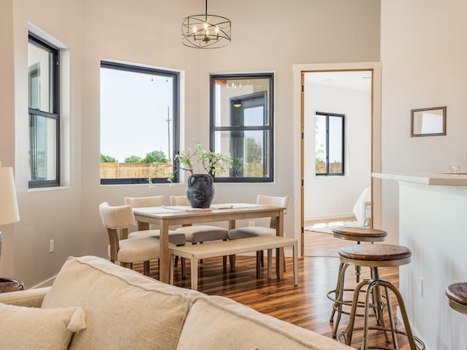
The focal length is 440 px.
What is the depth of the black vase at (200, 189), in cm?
437.5
